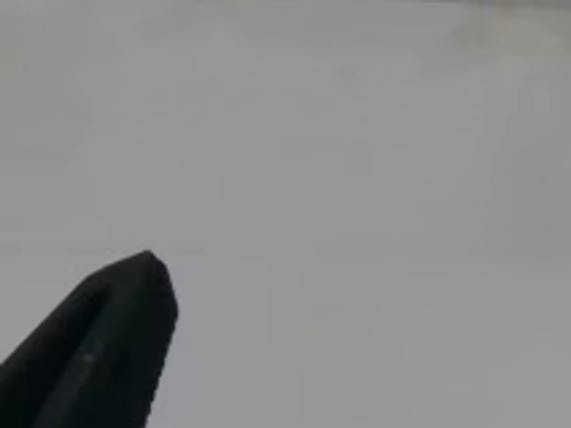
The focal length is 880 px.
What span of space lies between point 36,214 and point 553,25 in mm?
299

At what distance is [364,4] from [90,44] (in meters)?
0.154

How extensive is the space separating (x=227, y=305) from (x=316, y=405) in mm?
59

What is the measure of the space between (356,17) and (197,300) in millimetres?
245

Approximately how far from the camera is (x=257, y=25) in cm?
50.9

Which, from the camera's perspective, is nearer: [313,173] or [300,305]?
[300,305]

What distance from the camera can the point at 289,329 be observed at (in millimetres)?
313

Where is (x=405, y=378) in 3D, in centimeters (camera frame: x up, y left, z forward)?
(-5.5, -4.0, 28.9)

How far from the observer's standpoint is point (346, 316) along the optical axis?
0.317m

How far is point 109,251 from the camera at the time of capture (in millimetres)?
356

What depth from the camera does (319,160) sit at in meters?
0.400

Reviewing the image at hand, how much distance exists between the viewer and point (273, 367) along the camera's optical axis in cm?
29.9

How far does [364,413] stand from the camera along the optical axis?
0.279 meters

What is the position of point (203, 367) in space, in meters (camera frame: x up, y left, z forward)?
(-0.052, 0.027, 0.302)

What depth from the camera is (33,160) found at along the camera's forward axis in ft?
1.348

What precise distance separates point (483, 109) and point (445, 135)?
31mm

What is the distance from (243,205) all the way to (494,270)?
0.108 metres

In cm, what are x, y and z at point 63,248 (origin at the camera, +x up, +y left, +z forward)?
(-1.5, 8.4, 36.0)

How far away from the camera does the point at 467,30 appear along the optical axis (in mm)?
495
